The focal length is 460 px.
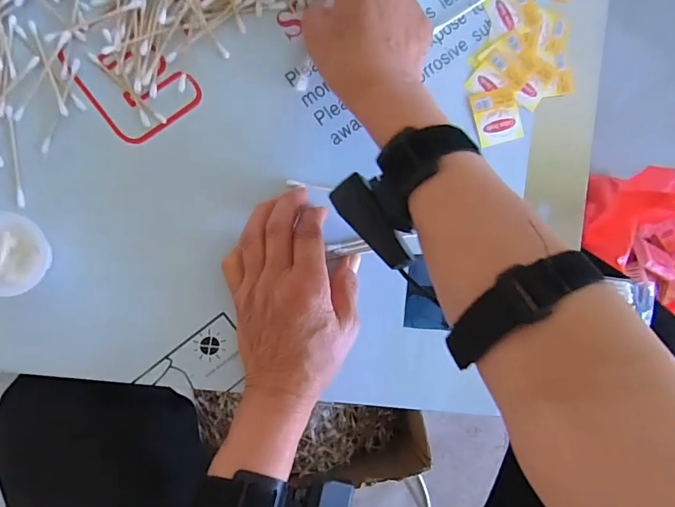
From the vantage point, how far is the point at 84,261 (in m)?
0.357

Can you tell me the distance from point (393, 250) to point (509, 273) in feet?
0.313

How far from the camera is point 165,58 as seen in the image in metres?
0.350

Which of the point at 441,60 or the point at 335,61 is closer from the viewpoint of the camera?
the point at 335,61

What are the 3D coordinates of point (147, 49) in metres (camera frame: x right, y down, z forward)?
(-0.139, -0.148, 0.344)

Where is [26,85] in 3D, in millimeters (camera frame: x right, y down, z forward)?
(-221, -119, 337)

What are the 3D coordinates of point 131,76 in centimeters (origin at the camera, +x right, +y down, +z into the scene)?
(-15.1, -12.9, 34.5)

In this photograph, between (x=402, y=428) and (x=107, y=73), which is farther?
(x=402, y=428)

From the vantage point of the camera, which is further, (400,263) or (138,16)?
(138,16)

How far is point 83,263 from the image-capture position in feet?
1.173

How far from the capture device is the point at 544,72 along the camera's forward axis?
390 mm

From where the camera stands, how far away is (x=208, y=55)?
1.164 ft

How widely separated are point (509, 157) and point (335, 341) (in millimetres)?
213

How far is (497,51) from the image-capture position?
1.265ft

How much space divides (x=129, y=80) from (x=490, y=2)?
0.295 meters

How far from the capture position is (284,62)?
36.4 cm

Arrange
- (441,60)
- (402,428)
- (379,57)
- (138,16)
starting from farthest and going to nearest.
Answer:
(402,428)
(441,60)
(138,16)
(379,57)

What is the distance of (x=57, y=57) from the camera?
0.340 m

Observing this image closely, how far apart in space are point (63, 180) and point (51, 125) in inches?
1.55

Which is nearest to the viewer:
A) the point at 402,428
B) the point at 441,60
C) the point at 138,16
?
the point at 138,16

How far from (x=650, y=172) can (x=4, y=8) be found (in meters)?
0.729

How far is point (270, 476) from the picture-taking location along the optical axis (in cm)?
28.7

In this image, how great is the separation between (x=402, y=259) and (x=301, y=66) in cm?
17.6
